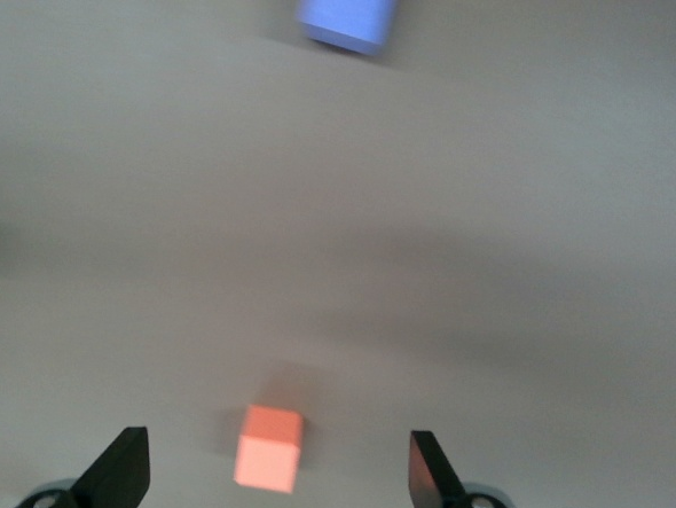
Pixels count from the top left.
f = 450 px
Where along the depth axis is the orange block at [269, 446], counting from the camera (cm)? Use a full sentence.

Seen from the camera, the orange block at [269, 446] lies at a depth of 47.6 centimeters.

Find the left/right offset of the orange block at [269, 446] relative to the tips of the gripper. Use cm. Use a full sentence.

For the fingers to line up with the orange block at [269, 446], the hand should shift 3.2 centimeters left.

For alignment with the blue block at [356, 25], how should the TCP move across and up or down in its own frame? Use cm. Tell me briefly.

Shift 4.7 centimeters right and 23.3 centimeters up.

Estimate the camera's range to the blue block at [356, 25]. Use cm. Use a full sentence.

The distance from the camera to the blue block at [356, 25] is 34.3 centimeters.

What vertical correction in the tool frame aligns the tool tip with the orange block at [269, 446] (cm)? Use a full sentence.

Looking through the wrist camera, the vertical separation between the gripper's forward line and the orange block at [269, 446] is 15.8 centimeters down.

